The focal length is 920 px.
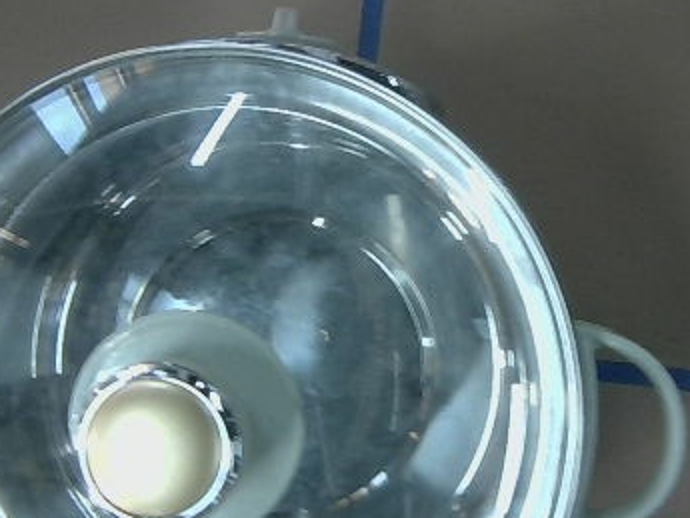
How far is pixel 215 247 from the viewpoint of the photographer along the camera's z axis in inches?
15.32

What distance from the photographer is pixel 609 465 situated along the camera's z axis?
42.6 cm

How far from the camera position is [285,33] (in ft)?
1.436

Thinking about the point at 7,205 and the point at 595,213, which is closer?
the point at 7,205

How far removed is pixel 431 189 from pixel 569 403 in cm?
8.9

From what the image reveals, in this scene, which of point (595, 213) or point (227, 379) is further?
point (595, 213)

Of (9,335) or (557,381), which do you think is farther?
(9,335)

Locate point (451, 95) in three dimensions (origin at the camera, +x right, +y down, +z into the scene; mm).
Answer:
(50, -78, 432)

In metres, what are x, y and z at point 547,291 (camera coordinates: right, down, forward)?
(0.068, 0.011, 0.306)

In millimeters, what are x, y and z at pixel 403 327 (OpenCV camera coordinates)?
(25, 29, 394)

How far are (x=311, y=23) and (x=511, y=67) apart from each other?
3.83 inches

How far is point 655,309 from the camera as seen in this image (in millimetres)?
421

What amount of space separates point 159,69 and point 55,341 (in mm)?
117

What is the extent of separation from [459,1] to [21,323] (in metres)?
0.236

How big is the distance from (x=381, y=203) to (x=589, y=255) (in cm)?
12.1

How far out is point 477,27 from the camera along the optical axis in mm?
430

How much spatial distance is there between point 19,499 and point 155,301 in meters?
0.087

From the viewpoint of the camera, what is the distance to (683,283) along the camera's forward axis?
418mm

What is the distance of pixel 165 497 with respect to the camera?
0.256 m

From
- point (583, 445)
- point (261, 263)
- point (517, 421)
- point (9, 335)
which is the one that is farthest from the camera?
point (261, 263)

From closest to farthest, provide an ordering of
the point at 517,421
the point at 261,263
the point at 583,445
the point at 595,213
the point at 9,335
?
the point at 583,445, the point at 517,421, the point at 9,335, the point at 261,263, the point at 595,213

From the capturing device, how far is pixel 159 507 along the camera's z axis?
25.7 cm

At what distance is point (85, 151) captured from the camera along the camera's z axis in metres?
0.337
